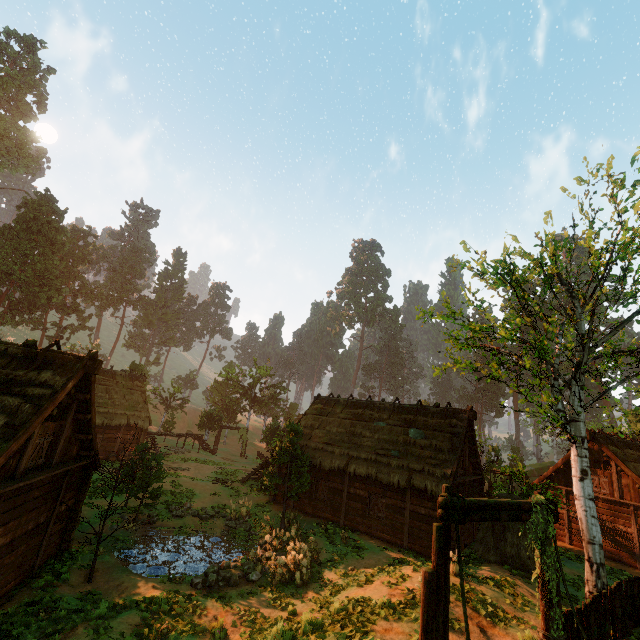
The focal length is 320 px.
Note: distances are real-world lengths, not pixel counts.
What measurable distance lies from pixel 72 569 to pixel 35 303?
50596mm

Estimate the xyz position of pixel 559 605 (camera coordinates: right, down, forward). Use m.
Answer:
(5.43, 6.48, 7.26)

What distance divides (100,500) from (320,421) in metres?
14.7

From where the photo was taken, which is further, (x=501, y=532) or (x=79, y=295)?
(x=79, y=295)

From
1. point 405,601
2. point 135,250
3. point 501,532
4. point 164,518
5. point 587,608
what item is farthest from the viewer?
point 135,250

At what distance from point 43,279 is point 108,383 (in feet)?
88.5

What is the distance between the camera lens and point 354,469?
1961 cm

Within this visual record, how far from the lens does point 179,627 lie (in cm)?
966

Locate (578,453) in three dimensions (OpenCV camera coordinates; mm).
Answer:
(10161, 5247, 12578)

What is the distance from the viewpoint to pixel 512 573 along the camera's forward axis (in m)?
13.6

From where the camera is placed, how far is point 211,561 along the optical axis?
15883mm

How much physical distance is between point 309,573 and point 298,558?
732 millimetres

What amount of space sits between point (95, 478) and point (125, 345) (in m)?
47.0

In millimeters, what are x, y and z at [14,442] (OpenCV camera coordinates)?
(-8465, 3394, 8867)

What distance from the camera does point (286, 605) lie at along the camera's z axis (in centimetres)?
1184

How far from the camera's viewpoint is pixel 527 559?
47.1 ft

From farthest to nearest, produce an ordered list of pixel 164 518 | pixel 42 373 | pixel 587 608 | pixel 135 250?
pixel 135 250 → pixel 164 518 → pixel 42 373 → pixel 587 608

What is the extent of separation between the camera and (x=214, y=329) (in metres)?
74.6

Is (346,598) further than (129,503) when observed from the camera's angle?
No

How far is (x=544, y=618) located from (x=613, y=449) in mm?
21752

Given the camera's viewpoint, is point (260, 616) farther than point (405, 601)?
Yes

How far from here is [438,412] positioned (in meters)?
21.6

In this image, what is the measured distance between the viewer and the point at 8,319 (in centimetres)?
4678
